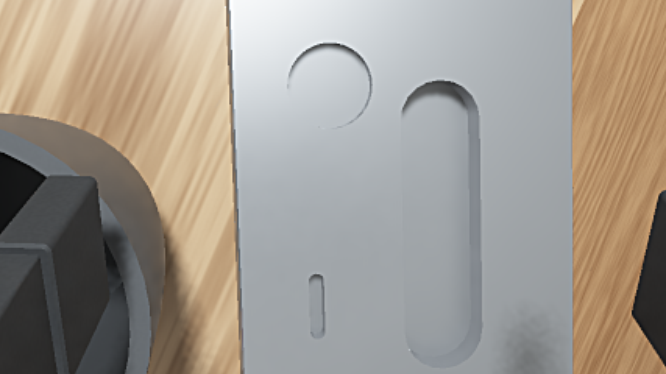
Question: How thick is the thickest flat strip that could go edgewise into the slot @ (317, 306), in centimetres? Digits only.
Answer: 0.5

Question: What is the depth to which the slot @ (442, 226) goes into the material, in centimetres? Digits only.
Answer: 1.1

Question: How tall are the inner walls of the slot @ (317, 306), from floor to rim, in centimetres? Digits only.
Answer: 0.6

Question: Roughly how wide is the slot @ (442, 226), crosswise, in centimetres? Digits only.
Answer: 2.5

